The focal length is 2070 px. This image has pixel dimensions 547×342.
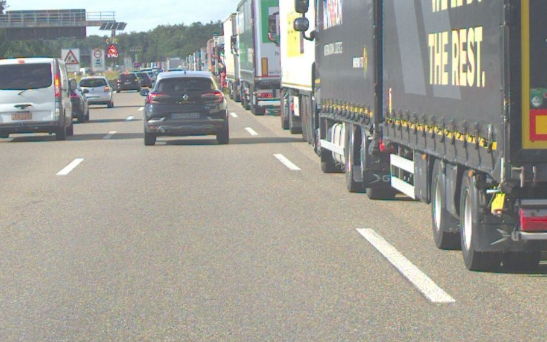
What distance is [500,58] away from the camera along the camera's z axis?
43.1 ft

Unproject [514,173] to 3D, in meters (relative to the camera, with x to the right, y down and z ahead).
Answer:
(1.50, 0.02, 12.97)

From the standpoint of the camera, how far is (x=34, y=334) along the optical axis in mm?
11969

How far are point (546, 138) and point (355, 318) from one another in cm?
164

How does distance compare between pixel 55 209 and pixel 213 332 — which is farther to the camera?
pixel 55 209

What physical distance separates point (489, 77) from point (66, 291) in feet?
10.9

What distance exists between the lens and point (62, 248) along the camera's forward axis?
17.9 m

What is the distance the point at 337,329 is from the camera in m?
12.2

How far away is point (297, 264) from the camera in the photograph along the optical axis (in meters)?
16.3

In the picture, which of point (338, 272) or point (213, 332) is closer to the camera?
point (213, 332)

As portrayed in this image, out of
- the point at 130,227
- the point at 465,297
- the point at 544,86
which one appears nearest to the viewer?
the point at 544,86

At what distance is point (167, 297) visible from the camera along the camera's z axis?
14159mm

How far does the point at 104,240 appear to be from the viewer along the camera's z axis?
730 inches

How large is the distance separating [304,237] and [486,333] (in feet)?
21.5

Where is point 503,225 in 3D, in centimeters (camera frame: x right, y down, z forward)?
(165, 39, 1496)

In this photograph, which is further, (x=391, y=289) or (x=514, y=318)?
(x=391, y=289)

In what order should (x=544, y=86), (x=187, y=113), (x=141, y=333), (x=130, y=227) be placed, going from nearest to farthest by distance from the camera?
1. (x=141, y=333)
2. (x=544, y=86)
3. (x=130, y=227)
4. (x=187, y=113)

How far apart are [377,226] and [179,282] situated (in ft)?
17.0

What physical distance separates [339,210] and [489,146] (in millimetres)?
7588

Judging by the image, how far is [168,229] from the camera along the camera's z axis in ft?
64.7

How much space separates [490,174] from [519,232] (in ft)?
1.69

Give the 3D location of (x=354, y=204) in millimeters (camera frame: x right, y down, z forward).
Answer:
(901, 374, 23105)

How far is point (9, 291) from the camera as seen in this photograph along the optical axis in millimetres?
14534
